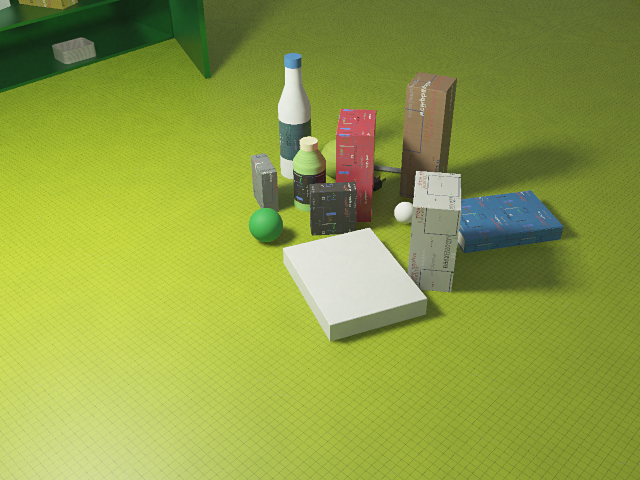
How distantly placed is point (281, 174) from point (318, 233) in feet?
0.72

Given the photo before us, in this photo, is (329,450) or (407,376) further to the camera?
(407,376)

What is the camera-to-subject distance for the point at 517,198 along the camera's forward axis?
4.059 feet

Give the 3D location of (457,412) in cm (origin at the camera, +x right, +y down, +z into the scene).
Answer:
(17.1, 21.4, 88.0)

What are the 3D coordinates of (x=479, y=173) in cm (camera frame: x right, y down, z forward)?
(30.6, -12.8, 136.1)

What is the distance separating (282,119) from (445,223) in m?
0.42

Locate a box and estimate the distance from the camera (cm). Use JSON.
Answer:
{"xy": [426, 128], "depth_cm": 119.8}

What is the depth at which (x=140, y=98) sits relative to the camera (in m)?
1.66

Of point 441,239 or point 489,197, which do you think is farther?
point 489,197

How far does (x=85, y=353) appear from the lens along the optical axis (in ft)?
3.18

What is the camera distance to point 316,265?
107.6 centimetres

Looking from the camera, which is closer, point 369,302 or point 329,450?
point 329,450

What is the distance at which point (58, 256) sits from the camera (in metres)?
1.15

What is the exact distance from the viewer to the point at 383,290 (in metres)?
1.03

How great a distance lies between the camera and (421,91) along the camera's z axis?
1.17 meters

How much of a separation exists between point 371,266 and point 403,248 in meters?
0.11

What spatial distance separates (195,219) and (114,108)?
0.52 m

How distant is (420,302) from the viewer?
101.1 centimetres
